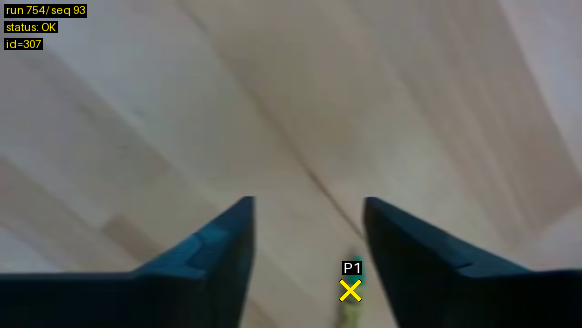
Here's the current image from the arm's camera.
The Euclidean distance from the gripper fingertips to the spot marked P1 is 60 millimetres.
